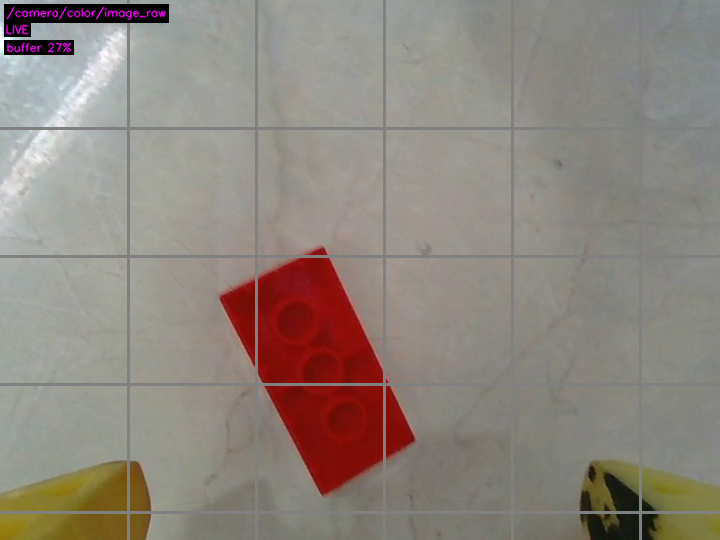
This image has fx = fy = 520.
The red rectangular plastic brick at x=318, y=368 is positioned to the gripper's left.
